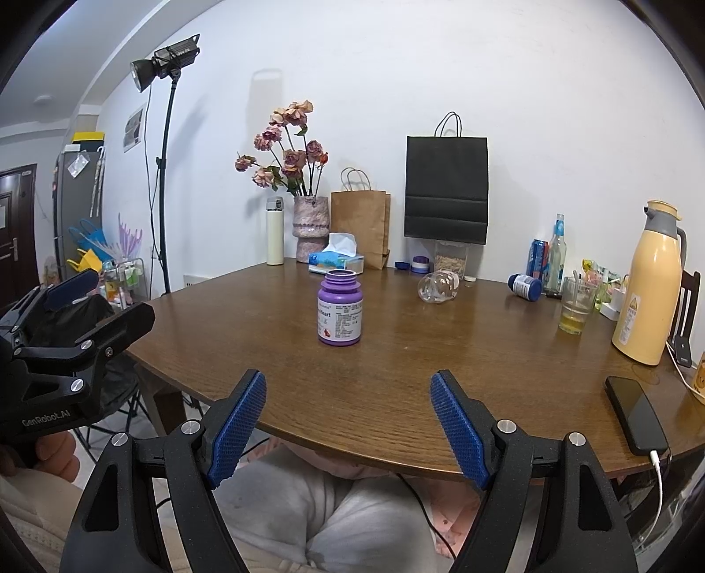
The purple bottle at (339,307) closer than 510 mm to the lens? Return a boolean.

True

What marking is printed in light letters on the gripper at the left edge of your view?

GenRobot.AI

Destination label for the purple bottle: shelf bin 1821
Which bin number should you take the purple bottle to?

Bin 1821

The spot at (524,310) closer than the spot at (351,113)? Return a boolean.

True

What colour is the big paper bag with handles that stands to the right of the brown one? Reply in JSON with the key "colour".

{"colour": "black"}

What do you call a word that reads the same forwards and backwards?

A palindrome

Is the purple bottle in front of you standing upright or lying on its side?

Standing upright

